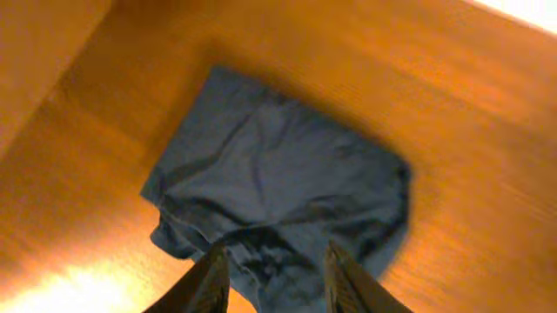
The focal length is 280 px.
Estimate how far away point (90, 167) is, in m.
0.395
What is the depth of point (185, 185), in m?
0.327
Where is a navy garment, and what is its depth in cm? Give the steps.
Location: (278, 182)
Edges: (170, 140), (386, 266)
Span in the image = √((386 − 170)² + (266 − 140)²) = 250 px
Real span ≈ 28.2 cm
Depth = focal length × real span / span in the image = 280 × 28.2 / 250 = 31.6 cm
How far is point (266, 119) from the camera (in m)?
0.326
